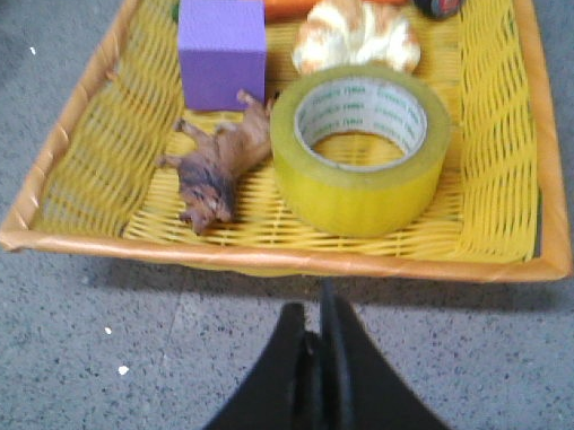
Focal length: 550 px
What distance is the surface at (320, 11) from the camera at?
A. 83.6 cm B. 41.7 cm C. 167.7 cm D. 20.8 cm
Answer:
B.
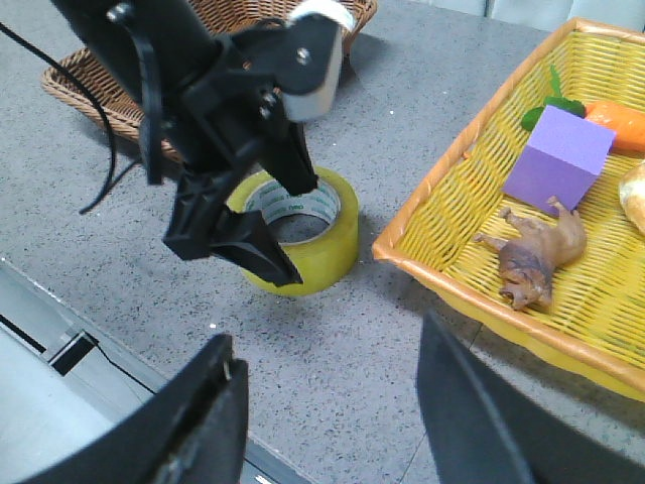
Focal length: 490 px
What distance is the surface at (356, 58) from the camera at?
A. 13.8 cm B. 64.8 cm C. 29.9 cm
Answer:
B.
